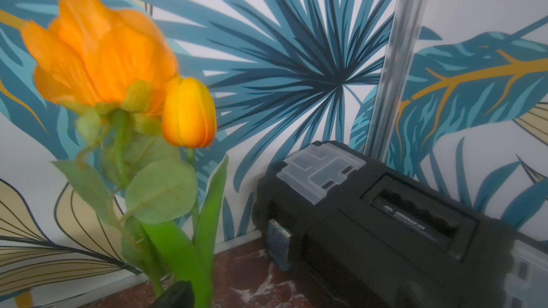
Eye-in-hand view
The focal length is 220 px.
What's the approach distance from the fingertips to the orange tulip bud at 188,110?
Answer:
7.9 cm
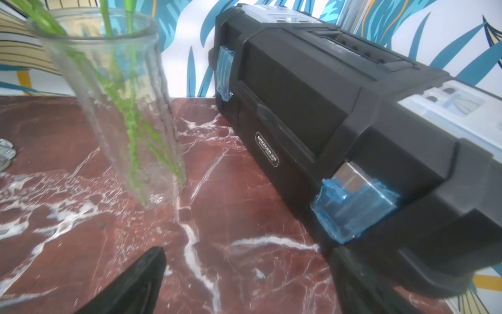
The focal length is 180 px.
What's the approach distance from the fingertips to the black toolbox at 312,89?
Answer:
11.7 cm
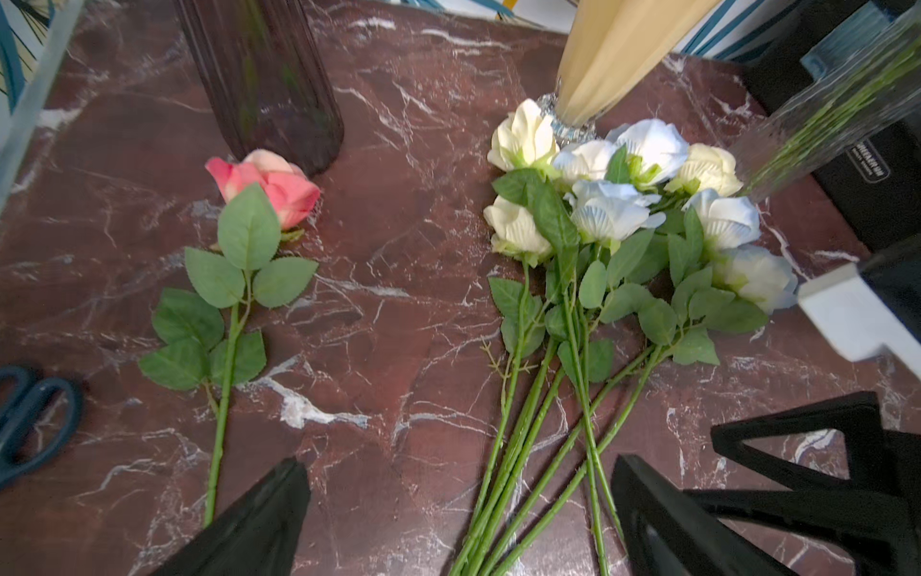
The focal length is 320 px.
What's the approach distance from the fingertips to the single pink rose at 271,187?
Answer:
19.2 cm
